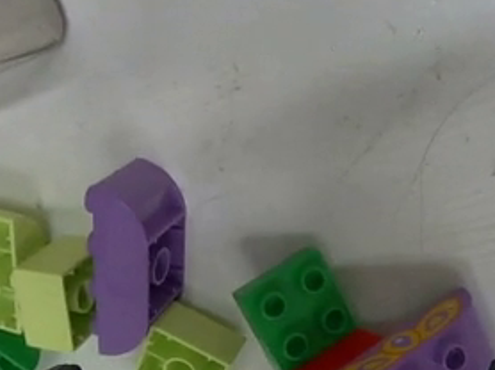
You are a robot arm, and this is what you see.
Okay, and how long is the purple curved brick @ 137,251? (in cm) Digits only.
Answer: 6.0
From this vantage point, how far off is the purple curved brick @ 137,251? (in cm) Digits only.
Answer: 22.4
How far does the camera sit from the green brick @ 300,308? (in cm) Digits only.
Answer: 23.4
